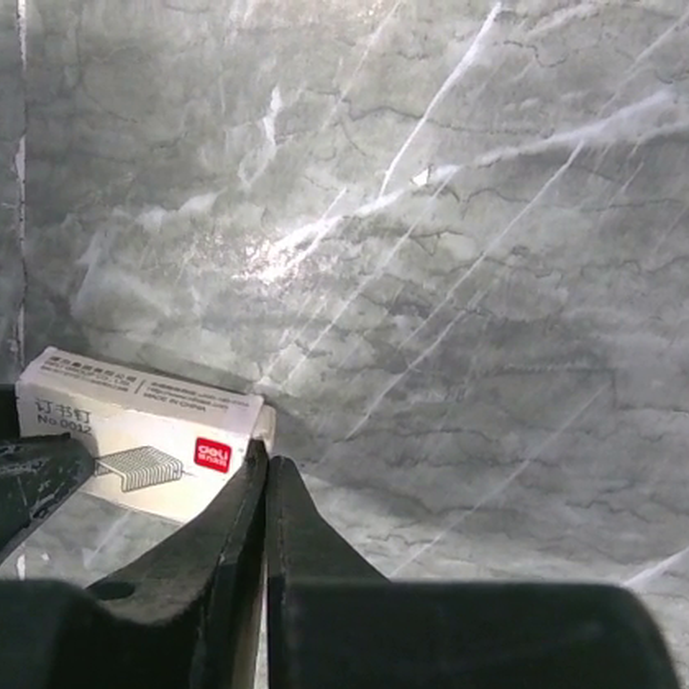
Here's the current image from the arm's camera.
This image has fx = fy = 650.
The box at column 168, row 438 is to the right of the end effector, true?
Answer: no
